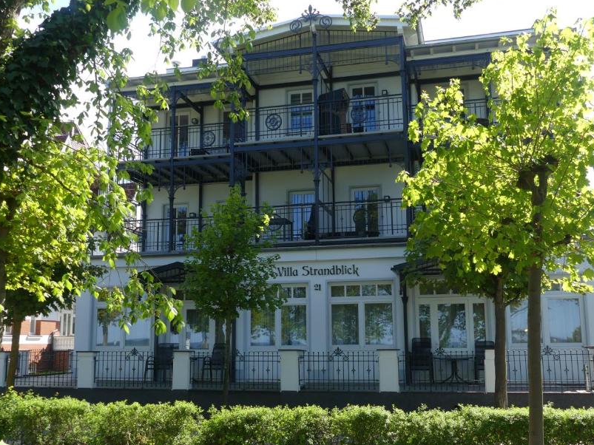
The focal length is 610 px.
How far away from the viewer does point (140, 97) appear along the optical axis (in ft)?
27.4

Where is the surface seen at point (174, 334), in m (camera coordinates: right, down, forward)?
(-4.06, 3.71, 20.13)

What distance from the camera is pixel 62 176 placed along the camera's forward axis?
7.26 metres

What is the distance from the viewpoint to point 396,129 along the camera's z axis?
19008 mm

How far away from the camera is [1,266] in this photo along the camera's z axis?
998 centimetres

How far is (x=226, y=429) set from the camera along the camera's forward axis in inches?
378

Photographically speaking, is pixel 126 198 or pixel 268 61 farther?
pixel 268 61

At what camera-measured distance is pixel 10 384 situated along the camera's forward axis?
14923 millimetres

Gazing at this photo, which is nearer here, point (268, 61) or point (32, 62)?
point (32, 62)

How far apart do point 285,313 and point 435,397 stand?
6.20m

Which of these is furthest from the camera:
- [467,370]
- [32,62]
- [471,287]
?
[467,370]

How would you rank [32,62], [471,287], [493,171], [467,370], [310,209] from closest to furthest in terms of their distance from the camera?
1. [32,62]
2. [493,171]
3. [471,287]
4. [467,370]
5. [310,209]

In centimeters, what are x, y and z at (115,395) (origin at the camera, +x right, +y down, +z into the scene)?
(-478, 455, 1593)

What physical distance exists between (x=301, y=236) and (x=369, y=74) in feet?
20.0

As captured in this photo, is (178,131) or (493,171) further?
(178,131)

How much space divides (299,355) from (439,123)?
924cm

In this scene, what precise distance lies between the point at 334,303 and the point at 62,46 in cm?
1439

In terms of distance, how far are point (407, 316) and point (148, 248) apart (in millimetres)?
9231

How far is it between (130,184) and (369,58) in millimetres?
11254

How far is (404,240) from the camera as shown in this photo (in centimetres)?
1816

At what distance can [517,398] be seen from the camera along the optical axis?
562 inches

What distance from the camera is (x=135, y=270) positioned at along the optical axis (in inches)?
220

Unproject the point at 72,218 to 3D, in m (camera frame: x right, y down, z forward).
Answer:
(-3.24, -0.06, 8.80)
